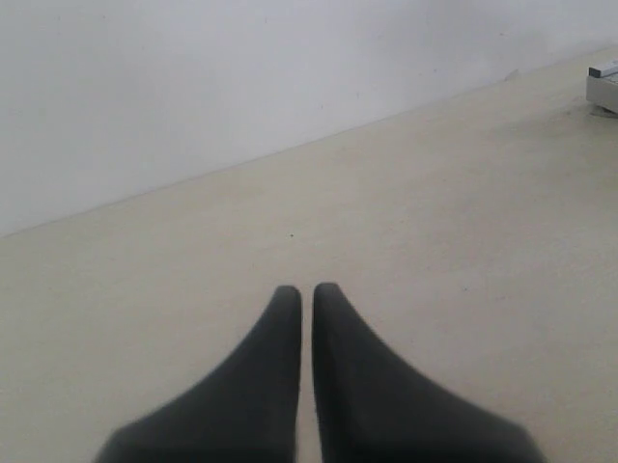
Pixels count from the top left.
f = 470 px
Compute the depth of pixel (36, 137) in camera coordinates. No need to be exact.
62 cm
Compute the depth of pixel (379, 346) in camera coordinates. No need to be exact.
8 cm
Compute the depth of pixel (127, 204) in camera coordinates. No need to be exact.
65 cm
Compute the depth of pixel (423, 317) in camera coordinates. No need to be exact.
35 cm
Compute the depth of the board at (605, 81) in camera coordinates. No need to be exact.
53 cm
